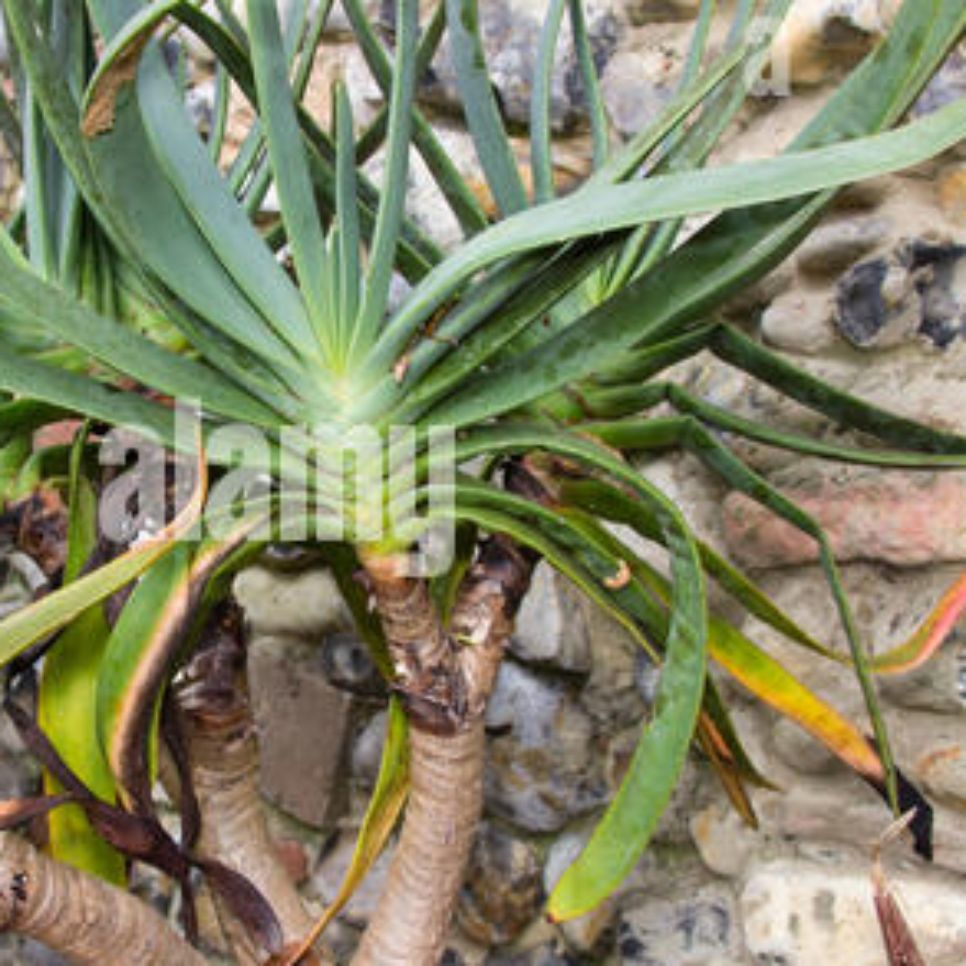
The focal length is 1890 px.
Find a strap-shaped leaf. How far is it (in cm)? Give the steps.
Location: (670, 690)
Opposite edges: (598, 446), (631, 868)
Apparent size = √((631 - 598)² + (868 - 446)²) = 423 px
Real size ≈ 17.7 cm
Depth = focal length × real size / apparent size = 1890 × 17.7 / 423 = 79.1 cm
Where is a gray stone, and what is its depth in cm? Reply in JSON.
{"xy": [845, 924], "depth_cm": 109.2}
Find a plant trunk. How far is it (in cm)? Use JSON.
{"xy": [436, 756], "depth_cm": 90.7}
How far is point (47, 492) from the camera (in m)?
0.956
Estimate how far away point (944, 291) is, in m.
1.073
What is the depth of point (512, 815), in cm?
125.2
